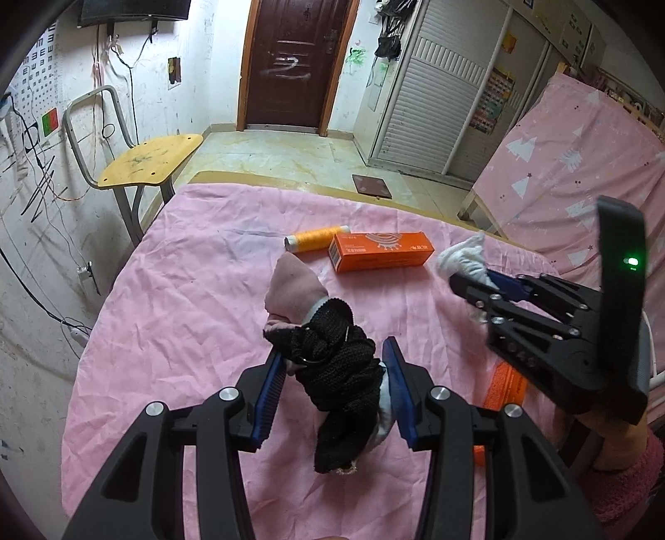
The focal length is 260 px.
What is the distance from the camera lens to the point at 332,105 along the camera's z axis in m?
2.014

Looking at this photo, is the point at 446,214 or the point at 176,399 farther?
the point at 446,214

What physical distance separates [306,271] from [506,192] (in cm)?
178.7

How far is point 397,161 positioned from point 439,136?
0.448m

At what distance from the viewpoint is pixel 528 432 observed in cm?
5.0

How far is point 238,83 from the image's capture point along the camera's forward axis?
5.538 feet

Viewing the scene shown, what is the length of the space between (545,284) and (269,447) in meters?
0.228

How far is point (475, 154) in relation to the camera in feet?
6.498

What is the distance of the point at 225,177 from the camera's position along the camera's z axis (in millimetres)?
271

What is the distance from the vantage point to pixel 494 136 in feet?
5.929

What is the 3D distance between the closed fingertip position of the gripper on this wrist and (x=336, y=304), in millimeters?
29

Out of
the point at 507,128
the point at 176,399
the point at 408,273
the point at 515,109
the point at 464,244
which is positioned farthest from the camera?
the point at 507,128

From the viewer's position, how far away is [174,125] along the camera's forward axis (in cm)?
120.9

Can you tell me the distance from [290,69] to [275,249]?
246.2cm

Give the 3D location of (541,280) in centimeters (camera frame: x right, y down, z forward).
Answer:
(17.2, -0.3, 16.1)

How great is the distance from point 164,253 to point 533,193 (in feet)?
5.787

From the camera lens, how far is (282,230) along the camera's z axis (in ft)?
0.747

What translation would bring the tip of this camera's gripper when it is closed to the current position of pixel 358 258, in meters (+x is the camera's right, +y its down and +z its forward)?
(0.020, -0.054, 0.071)

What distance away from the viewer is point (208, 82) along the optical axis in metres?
1.547

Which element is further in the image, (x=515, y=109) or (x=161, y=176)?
(x=515, y=109)

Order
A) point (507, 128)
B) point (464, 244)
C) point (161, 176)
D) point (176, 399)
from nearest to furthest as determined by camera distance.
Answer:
point (176, 399)
point (464, 244)
point (161, 176)
point (507, 128)

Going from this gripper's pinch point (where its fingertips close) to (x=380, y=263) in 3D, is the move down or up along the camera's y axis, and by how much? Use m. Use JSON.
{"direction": "up", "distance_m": 0.052}

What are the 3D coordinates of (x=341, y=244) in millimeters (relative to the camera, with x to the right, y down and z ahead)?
(6, -30, 197)

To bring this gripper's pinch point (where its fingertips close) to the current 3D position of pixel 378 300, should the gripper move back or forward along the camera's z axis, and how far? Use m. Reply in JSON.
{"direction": "forward", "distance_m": 0.072}

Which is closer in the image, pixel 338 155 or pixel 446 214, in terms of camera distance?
pixel 446 214

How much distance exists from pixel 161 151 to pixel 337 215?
834 mm

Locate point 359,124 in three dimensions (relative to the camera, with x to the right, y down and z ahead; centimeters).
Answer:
(24.7, -151.7, 209.4)
